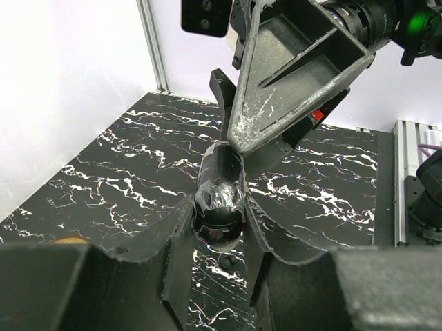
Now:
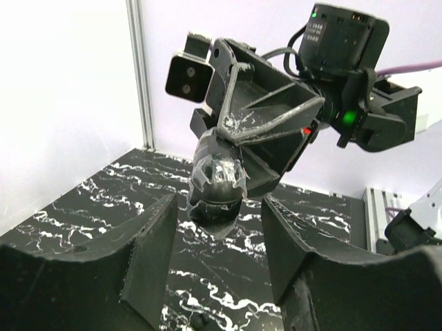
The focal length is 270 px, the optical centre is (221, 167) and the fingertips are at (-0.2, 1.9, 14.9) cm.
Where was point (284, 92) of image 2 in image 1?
[319, 45]
